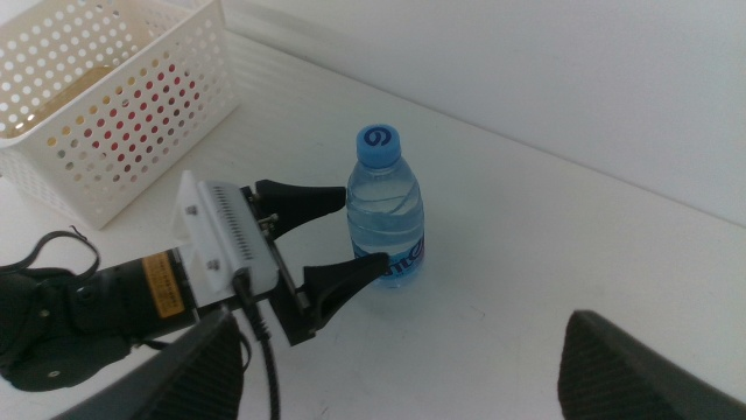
The gripper's remaining advance to be level with the blue cap is 25.6 centimetres.
From where the picture was taken, the bottle at column 385, row 200 is about 39.4 centimetres away.
The lateral shift required before the jaws line up with the blue cap is 0.2 centimetres left.
